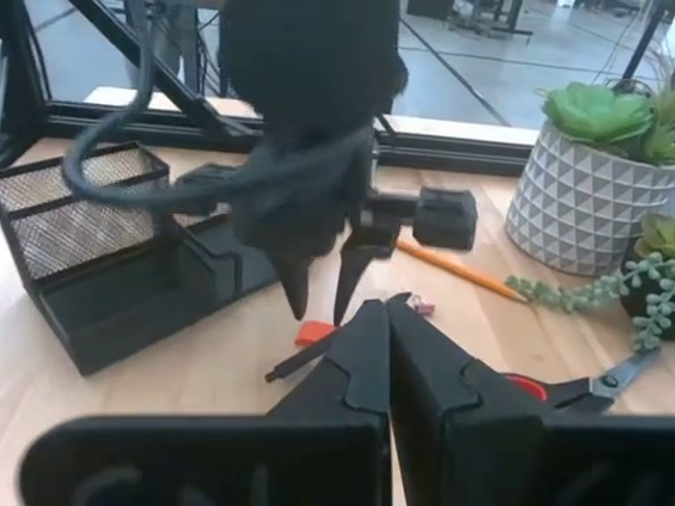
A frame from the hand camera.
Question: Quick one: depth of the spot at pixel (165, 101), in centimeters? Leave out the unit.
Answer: 64.8

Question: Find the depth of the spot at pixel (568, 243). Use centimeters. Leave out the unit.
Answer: 43.7

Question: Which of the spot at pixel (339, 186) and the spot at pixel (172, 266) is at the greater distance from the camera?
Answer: spot at pixel (172, 266)

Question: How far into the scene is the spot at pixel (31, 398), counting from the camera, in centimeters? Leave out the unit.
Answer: 27.9

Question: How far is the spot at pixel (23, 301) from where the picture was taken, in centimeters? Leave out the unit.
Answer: 34.0

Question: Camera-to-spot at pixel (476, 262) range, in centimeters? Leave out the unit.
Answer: 45.5

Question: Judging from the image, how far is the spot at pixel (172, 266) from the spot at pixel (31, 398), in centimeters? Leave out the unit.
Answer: 12.9

